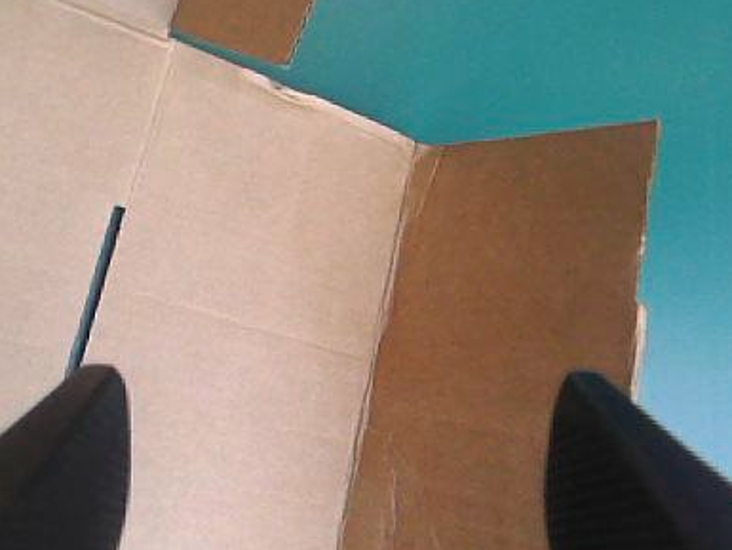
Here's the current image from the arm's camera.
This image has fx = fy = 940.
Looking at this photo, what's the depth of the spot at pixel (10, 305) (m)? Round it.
0.27 m
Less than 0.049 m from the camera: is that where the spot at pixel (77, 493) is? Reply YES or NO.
NO
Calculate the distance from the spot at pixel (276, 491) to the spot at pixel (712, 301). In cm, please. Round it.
23 cm
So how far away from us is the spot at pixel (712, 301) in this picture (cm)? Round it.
43 cm
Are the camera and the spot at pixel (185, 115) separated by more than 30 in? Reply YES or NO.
NO
